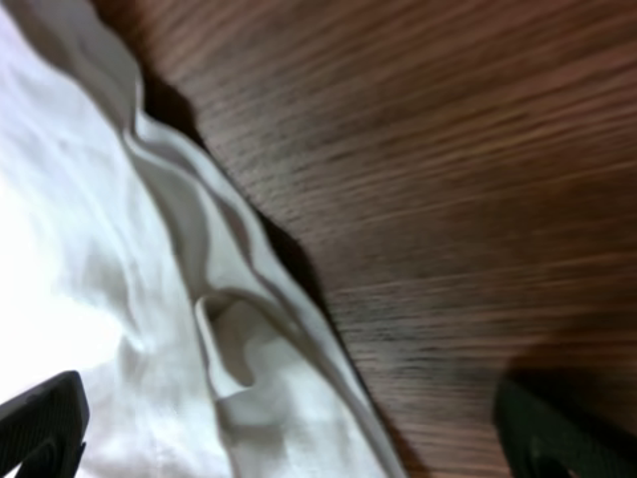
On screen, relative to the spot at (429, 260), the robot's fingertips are lower.
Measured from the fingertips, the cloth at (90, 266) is 9 cm away.
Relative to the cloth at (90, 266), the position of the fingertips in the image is lower.
